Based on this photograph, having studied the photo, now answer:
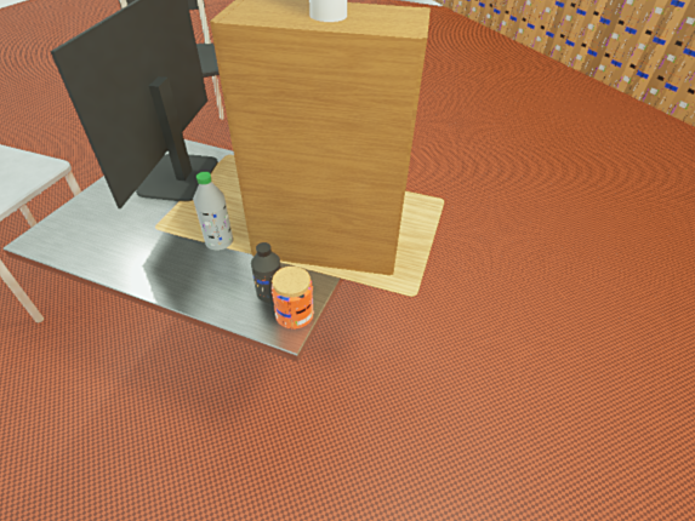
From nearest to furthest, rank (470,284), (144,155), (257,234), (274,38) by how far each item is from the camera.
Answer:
(274,38) < (257,234) < (144,155) < (470,284)

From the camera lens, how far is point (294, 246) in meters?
1.000

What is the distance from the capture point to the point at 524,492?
128.8cm

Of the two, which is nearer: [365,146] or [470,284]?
[365,146]

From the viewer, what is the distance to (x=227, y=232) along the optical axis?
3.430ft

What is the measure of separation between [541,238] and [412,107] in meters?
1.585

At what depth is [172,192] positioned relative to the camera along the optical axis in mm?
1206

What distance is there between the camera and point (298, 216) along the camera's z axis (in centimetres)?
93.5

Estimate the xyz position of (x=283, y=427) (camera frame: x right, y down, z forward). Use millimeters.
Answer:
(-205, 531, 1408)

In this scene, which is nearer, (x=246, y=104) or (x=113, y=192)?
(x=246, y=104)

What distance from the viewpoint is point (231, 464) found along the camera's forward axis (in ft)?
4.336

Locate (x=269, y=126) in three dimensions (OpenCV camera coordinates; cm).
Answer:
(-14.0, -24.2, 79.7)

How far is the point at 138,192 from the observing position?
3.945ft

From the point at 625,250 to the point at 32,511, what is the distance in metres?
2.419

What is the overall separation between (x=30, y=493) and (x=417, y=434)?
1139mm

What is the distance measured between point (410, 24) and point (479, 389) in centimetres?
121.0

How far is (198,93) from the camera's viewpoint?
4.344ft
